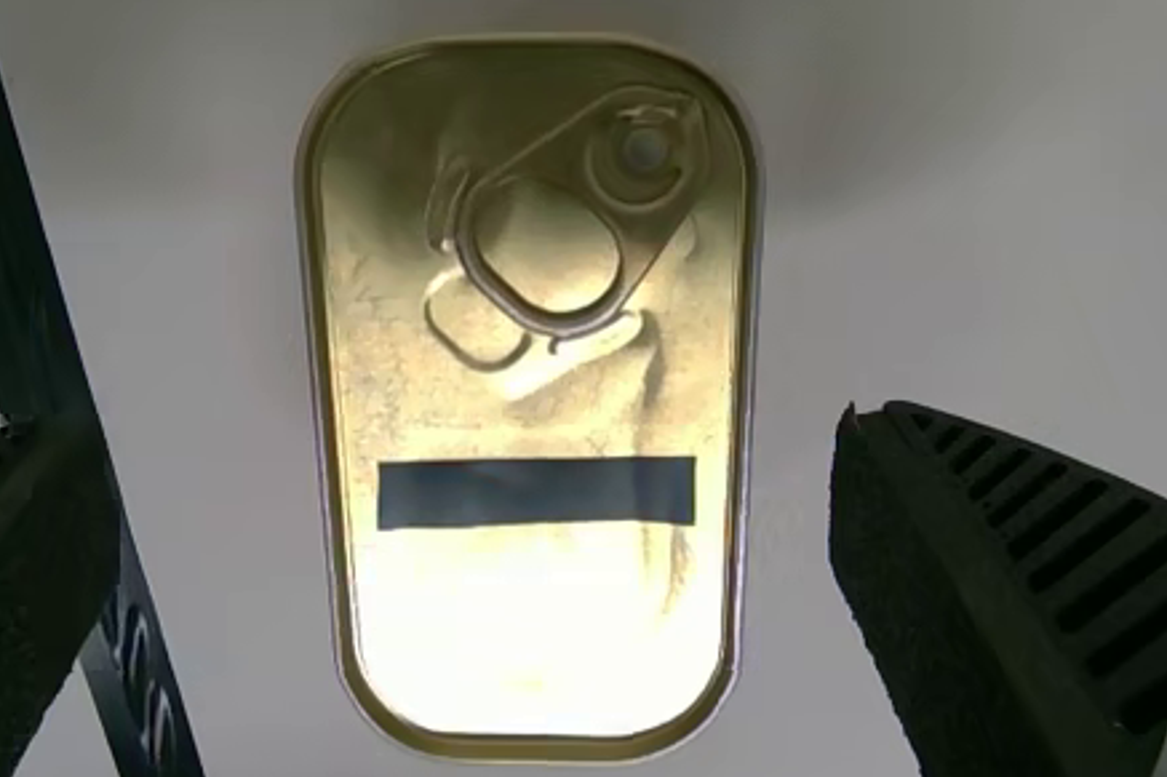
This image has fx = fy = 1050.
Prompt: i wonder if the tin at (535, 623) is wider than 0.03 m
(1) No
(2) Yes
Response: 2

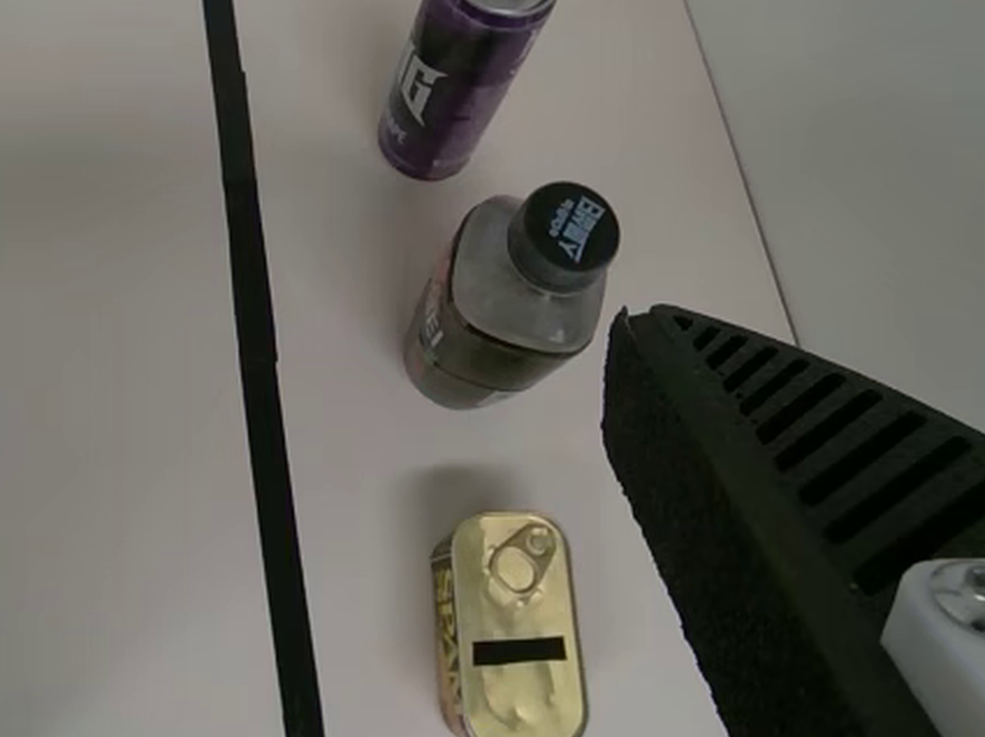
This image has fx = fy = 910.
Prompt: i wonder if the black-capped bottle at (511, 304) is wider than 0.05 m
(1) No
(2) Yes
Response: 2

